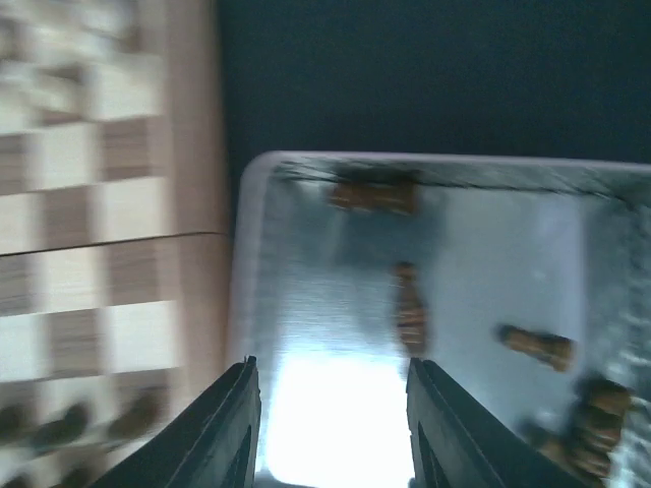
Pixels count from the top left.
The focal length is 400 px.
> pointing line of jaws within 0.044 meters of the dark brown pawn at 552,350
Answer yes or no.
No
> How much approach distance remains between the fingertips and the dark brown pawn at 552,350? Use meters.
0.066 meters
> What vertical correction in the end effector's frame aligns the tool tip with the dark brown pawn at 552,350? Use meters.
0.045 meters down
